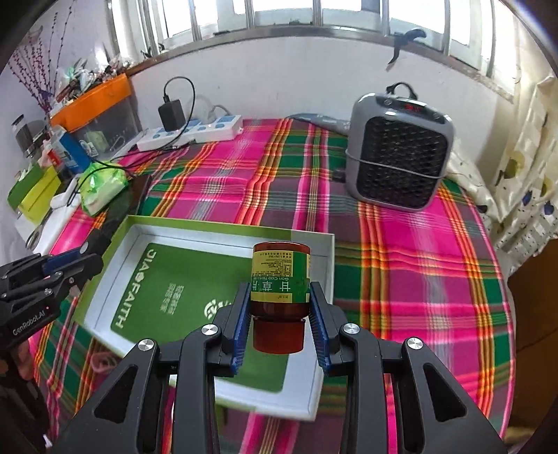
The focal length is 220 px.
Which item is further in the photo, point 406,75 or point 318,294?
point 406,75

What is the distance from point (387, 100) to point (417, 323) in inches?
8.12

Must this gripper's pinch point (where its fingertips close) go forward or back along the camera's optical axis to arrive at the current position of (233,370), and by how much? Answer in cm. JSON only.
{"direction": "back", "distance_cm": 6.5}

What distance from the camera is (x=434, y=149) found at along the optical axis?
157 millimetres

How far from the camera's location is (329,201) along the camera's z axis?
0.25m

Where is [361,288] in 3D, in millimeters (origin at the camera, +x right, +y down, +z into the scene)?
(77, 49, 181)

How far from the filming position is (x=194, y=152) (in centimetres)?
35.8

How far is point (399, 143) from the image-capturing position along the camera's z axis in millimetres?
171

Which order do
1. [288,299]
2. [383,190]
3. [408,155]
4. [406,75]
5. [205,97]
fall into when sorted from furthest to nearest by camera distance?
[205,97] > [406,75] > [383,190] > [408,155] > [288,299]

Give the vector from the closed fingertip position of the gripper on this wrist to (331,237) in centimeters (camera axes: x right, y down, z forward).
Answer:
(4.4, -3.4, 4.7)

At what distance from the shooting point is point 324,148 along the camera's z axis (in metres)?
0.33

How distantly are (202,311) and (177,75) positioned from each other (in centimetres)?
54.0

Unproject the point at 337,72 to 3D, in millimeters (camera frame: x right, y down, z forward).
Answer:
(120, -323, 328)

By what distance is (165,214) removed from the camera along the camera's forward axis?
0.26 metres

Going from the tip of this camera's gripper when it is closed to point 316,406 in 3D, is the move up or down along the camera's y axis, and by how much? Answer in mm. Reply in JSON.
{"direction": "down", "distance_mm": 68}

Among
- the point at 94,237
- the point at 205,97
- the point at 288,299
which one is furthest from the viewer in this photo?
the point at 205,97

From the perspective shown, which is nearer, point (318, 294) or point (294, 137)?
point (318, 294)

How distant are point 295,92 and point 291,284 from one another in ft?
1.43

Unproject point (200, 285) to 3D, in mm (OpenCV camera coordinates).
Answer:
(-73, 49, 191)

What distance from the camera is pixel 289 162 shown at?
1.019 feet

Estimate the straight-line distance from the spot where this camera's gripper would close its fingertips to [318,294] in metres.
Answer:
0.04

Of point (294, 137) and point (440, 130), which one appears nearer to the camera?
point (440, 130)

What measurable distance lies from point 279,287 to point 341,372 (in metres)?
0.05

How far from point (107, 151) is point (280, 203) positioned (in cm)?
53.5

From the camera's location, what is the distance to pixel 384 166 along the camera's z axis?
19.2 cm

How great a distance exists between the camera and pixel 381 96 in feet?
0.51

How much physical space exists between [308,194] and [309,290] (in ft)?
0.56
